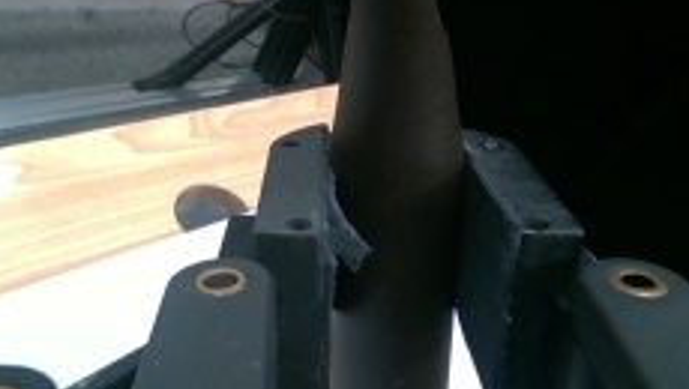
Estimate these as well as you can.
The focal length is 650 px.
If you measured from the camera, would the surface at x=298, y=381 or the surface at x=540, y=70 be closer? The surface at x=298, y=381
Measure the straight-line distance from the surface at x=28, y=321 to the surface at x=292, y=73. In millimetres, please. 1327 millimeters
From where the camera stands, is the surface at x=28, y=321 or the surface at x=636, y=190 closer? The surface at x=28, y=321
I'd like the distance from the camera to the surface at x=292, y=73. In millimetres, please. 1559 millimeters
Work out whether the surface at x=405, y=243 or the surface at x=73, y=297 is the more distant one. The surface at x=73, y=297
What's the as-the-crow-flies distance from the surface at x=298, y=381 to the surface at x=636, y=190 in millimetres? 1175 millimeters
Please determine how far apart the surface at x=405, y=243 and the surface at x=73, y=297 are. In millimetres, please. 247 millimeters
